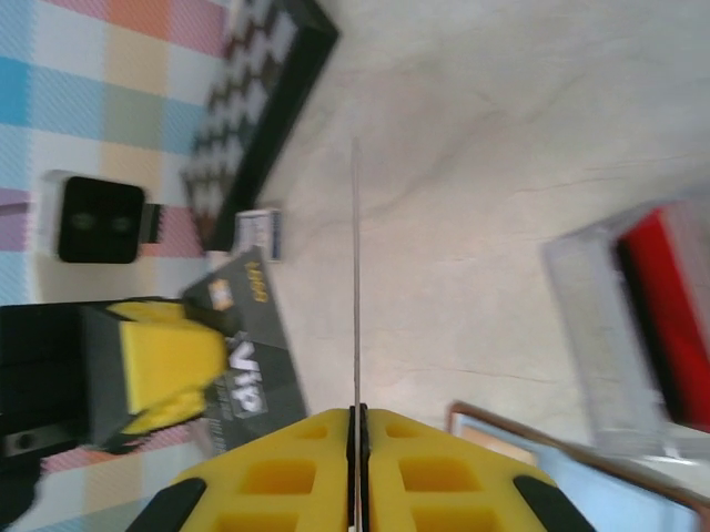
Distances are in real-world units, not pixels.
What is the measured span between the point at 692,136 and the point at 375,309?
0.833ft

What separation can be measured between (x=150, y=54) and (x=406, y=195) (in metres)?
0.56

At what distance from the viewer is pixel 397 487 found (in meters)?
0.06

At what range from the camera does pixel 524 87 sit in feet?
0.92

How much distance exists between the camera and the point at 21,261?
616 millimetres

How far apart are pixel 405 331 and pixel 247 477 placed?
0.30 meters

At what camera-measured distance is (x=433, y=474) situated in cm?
7.1

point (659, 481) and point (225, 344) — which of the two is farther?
point (659, 481)

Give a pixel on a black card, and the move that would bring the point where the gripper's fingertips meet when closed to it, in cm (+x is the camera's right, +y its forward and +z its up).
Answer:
(249,355), offset (-3.9, 7.0, 0.2)

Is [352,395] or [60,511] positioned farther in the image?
[60,511]

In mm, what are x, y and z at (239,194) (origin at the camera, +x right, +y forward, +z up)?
(-144, 568, 96)

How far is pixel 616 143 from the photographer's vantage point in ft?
0.78

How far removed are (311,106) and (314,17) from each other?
0.09 meters

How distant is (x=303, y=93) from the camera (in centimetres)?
48.3

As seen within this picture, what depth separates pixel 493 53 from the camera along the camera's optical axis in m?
0.30

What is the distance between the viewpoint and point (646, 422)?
0.572 feet

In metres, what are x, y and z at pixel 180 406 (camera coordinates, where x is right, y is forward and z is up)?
(-0.071, 0.181, -0.058)

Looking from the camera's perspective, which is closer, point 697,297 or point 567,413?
point 697,297
